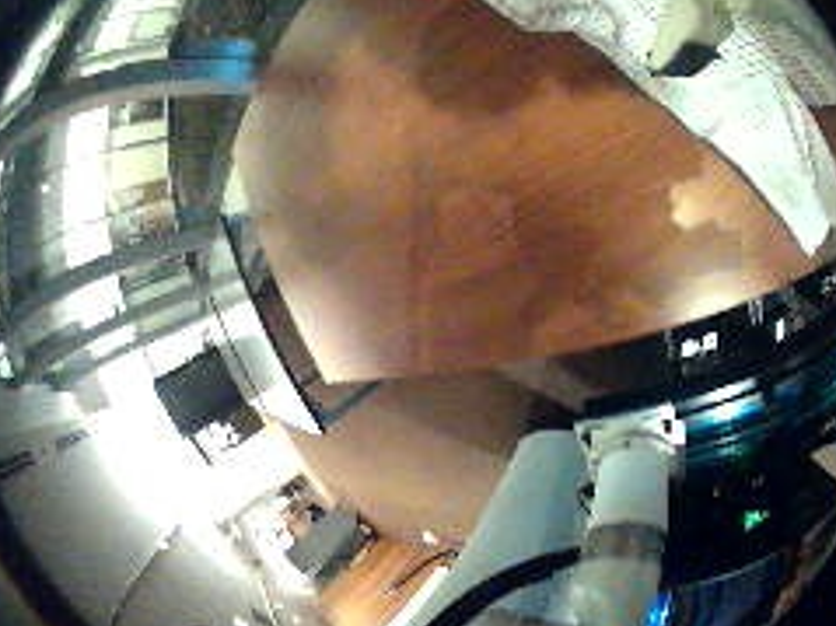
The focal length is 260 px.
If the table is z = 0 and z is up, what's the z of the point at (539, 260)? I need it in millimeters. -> 0 millimetres
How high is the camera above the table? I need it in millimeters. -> 225 millimetres
